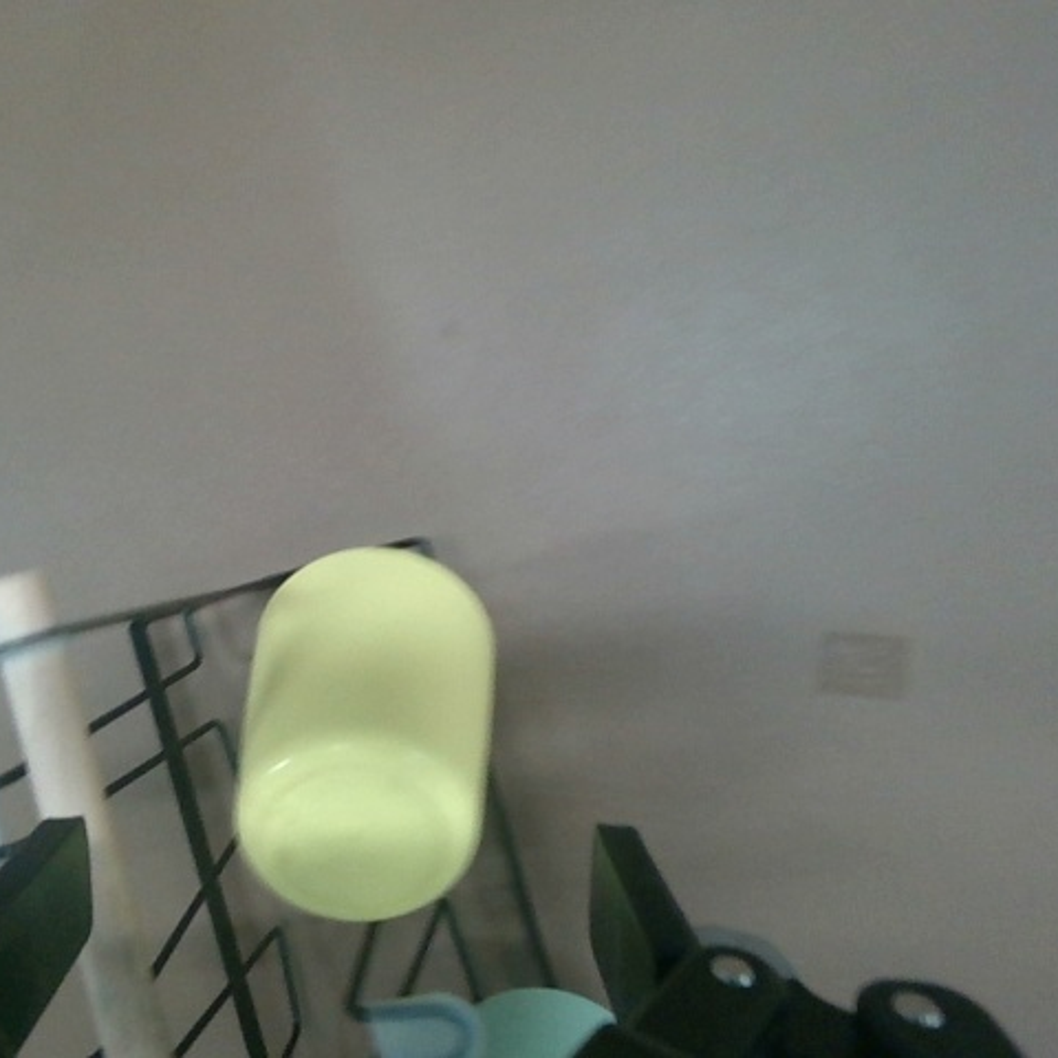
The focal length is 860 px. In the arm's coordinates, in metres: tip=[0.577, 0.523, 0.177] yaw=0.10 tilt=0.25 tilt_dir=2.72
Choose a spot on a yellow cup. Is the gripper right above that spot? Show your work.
Yellow cup: pixel (366, 726)
Going straight down, the gripper lands at: (382, 798)
Gap right in the picture: about -0.003 m
Gap up in the picture: about 0.015 m
Picture right, in the arm's axes = (cos(yaw), sin(yaw)) = (cos(0.10), sin(0.10)) = (0.995, 0.100)
Picture up, in the arm's axes = (-sin(yaw), cos(yaw)) = (-0.100, 0.995)
Move = gap right * picture right + gap up * picture up = -0.003 * (0.995, 0.100) + 0.015 * (-0.100, 0.995) = (-0.004, 0.015) m
Goal = tip + move = (0.577, 0.523) + (-0.004, 0.015) = (0.573, 0.538) m
Distance to move = sqrt((-0.004)^2 + 0.015^2) = 0.016 m
Lined up (within 0.02 m)? 0.016 < 0.02, so yes
